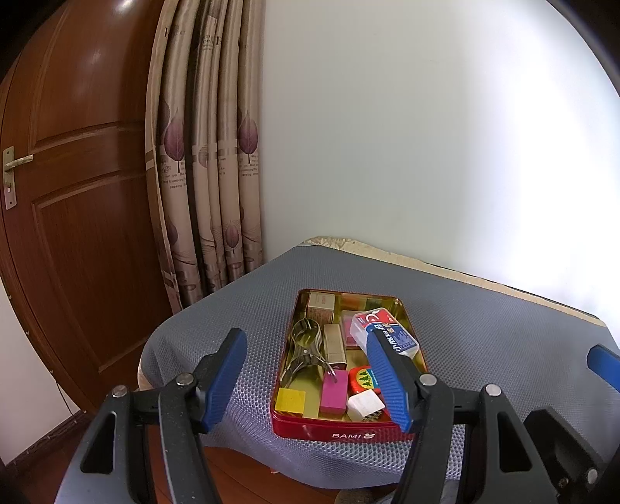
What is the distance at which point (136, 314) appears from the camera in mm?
692

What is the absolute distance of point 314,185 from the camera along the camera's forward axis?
2.463ft

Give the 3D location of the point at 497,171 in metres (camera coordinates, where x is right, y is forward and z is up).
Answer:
(0.518, 0.449, 0.254)

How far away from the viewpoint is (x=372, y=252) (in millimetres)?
684

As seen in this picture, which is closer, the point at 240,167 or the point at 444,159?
the point at 444,159

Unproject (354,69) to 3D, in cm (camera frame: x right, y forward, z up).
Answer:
(14.8, 52.6, 59.2)

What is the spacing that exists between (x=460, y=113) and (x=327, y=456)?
77.3 cm

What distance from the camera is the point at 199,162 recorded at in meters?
0.62

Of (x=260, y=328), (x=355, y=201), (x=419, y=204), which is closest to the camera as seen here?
(x=260, y=328)

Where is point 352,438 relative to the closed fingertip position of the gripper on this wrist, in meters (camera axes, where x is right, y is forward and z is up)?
(0.047, 0.061, -0.139)

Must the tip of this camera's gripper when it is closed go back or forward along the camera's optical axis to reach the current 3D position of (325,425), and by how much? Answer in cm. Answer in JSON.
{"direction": "forward", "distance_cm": 5.1}

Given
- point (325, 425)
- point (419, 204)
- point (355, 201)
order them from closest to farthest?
point (325, 425) < point (419, 204) < point (355, 201)

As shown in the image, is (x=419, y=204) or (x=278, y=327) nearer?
(x=278, y=327)

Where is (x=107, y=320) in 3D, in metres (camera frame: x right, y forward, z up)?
(-0.676, 0.590, -0.183)

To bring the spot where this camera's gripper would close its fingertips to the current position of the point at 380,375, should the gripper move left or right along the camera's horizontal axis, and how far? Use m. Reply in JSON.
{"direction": "right", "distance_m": 0.033}

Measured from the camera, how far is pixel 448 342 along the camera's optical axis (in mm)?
343

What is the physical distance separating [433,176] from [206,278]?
794mm

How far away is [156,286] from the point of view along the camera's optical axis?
0.74 metres

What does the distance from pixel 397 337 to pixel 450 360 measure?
13.1cm

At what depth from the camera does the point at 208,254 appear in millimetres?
756

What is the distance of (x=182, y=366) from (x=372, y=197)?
642mm

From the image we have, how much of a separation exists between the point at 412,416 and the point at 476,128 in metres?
0.70

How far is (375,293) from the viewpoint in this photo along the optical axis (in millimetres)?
489

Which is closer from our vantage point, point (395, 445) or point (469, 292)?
point (395, 445)

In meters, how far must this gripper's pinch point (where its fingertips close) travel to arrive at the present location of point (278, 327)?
0.26

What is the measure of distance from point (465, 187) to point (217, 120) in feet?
2.55

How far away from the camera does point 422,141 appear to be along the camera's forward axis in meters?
0.53
